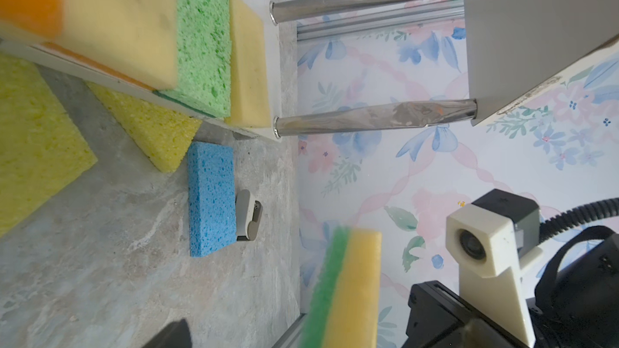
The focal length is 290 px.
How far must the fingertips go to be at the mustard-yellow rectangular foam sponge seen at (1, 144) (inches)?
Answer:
7.7
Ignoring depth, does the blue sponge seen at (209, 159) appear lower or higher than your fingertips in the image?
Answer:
higher
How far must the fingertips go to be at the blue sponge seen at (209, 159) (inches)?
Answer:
11.5
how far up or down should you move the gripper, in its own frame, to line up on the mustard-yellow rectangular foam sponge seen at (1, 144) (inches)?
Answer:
up by 1.1
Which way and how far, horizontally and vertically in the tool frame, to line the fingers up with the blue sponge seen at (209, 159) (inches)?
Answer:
left by 5.5, down by 2.4
